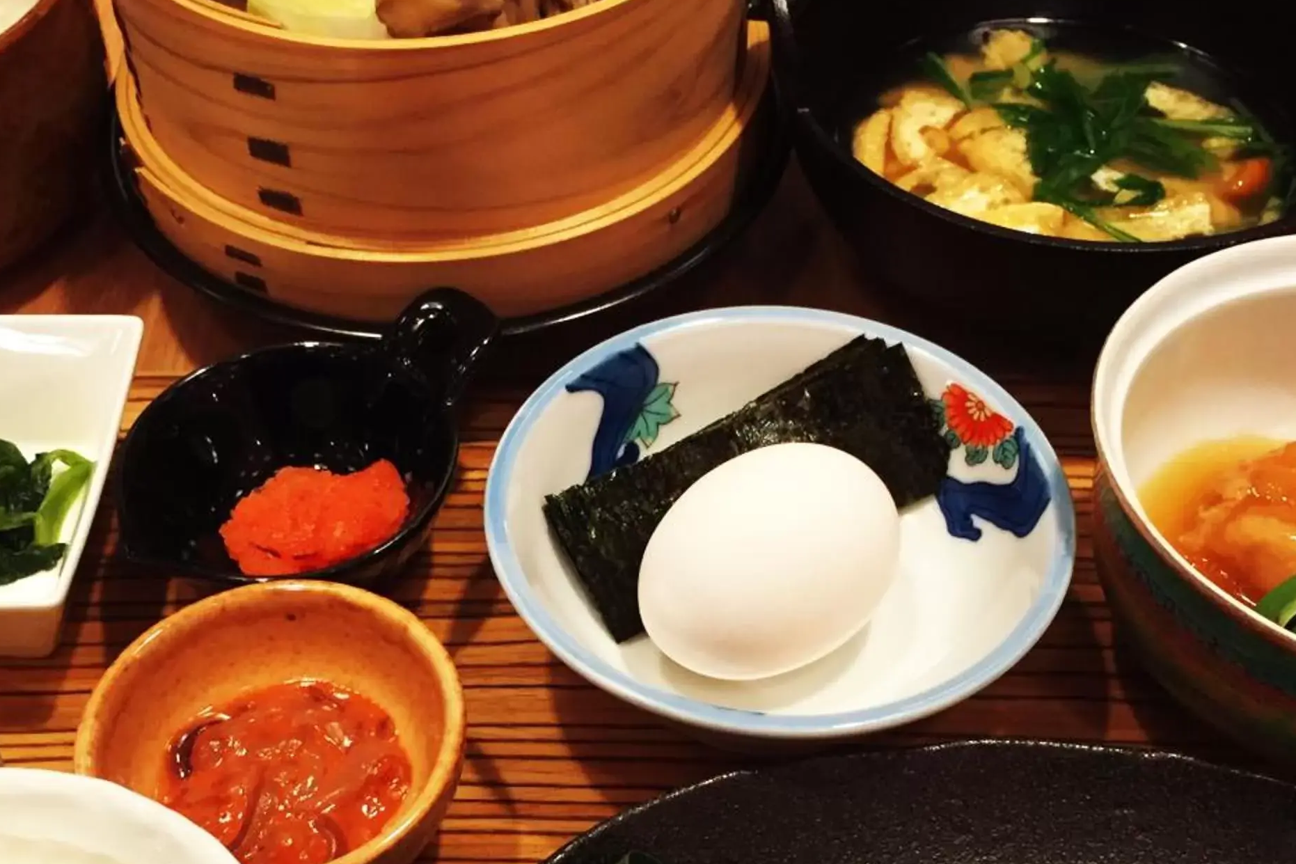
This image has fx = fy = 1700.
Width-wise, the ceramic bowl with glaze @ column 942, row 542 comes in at 5 in.
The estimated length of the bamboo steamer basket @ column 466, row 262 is 5 in.
